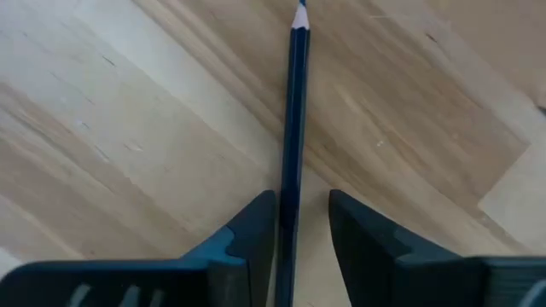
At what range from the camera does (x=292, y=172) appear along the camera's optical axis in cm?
10.8

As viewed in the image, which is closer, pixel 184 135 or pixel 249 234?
pixel 249 234

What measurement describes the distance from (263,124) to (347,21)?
0.052 m

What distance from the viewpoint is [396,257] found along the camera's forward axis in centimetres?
5.9

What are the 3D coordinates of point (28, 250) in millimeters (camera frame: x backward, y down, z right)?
(-110, 39, -101)

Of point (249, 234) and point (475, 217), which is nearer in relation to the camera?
point (249, 234)

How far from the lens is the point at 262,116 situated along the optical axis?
0.110 meters

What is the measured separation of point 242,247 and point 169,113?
0.225 feet

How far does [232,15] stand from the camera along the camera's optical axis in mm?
106

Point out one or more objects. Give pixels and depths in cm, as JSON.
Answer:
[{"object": "dark blue pencil", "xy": [293, 101], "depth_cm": 10.6}]

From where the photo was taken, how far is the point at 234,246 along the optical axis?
0.205 ft

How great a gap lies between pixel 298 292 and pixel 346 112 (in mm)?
79

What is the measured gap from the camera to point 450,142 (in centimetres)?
11.5

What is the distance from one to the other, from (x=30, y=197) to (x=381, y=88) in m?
0.147

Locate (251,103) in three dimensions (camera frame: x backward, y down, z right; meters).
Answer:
(-0.109, -0.020, -0.011)

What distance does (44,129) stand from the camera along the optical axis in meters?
0.106

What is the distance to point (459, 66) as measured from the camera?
11.2cm
